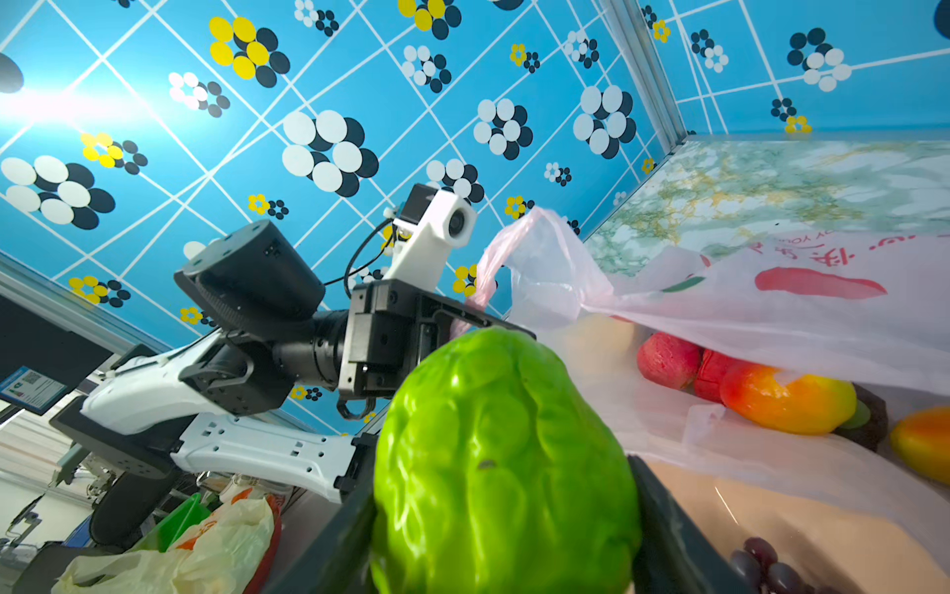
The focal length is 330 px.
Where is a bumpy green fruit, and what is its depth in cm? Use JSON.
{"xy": [506, 489], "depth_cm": 6.5}
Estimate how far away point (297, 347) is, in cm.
23.0
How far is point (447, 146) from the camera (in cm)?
62.0
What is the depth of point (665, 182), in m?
0.630
